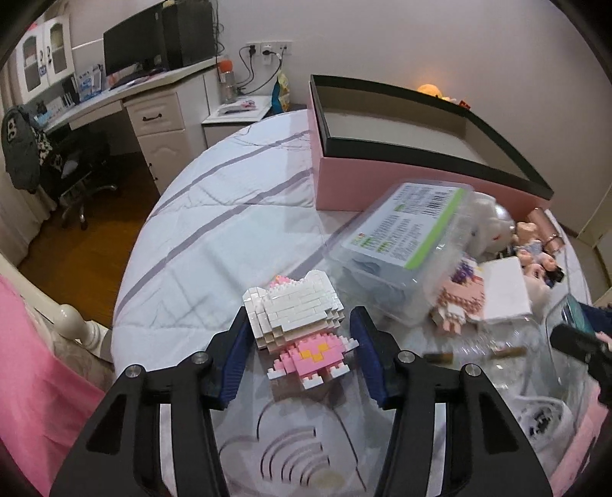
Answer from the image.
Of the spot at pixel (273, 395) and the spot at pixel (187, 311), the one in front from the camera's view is the spot at pixel (273, 395).
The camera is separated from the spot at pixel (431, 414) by 4.6 cm.
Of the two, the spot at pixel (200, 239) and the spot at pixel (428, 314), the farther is the spot at pixel (200, 239).
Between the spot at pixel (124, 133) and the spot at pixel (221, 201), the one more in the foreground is the spot at pixel (221, 201).
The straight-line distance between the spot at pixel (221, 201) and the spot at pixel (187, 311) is 9.2 cm.
